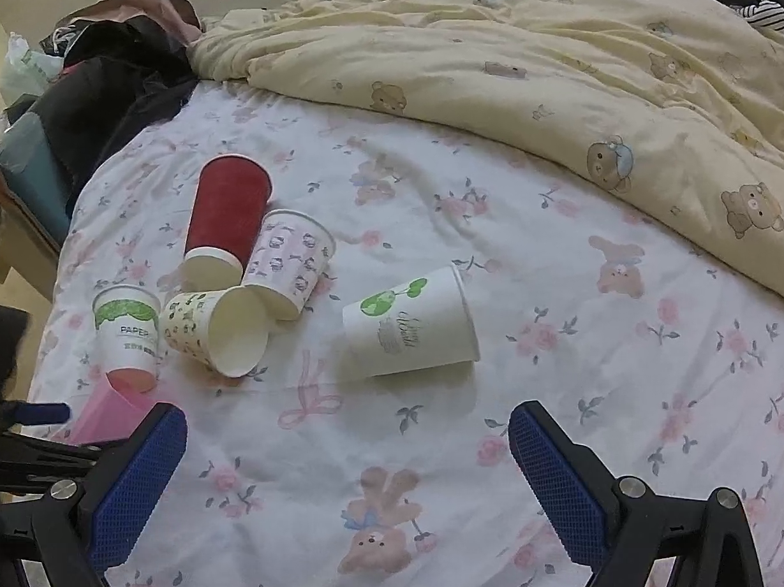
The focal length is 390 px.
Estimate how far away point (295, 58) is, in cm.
56.1
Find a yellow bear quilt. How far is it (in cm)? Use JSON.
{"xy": [586, 62], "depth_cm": 38.1}
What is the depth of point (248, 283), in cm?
30.1
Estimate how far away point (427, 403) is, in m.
0.266
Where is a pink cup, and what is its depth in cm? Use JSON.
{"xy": [104, 412], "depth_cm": 25.0}
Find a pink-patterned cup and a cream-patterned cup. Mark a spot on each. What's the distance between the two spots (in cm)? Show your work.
Pink-patterned cup: at (286, 266), depth ≈ 30.5 cm
Cream-patterned cup: at (213, 323), depth ≈ 27.7 cm
Offset across the image ≈ 6.7 cm
Depth offset = 30.5 − 27.7 = 2.8 cm
Straight-line distance = √(offset across the image² + depth offset²) = √(6.7² + 2.8²) = 7.3 cm
